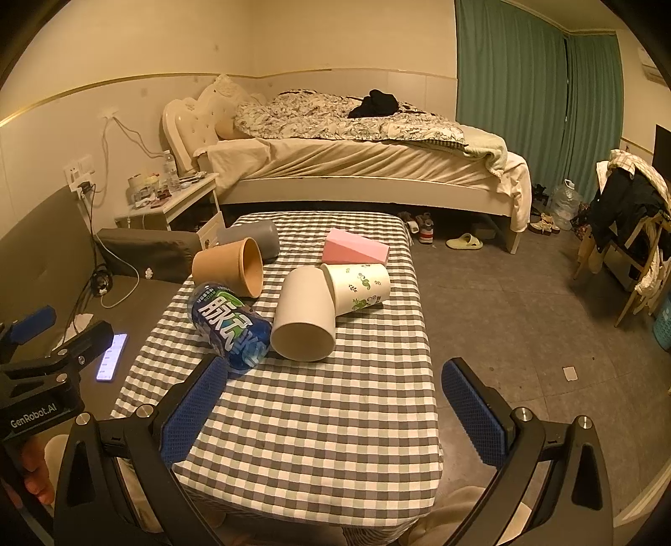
<question>I'd like to know the width of the white cup seen at (304, 323). Answer in centimetres. Reply in plain English.</question>
<answer>That'd be about 6.5cm.</answer>
<question>Give an estimate of the overall length of the white cup seen at (304, 323). Answer in centimetres. Reply in plain English.</question>
<answer>It comes to about 11.6cm.</answer>
<question>Judging by the image, how wide do you think the leaf-print cup seen at (357, 287) is in centimetres? Reply in plain English.</question>
<answer>I'd estimate 5.6cm.</answer>
<question>The blue bottle seen at (238, 334) and the grey cup seen at (264, 232): distance in centimetres? Reply in plain English.</question>
<answer>Best guess: 22.4cm.</answer>
<question>Distance of the blue bottle from the lens in centimetres? Reply in plain English.</question>
<answer>Somewhere near 24.5cm.</answer>
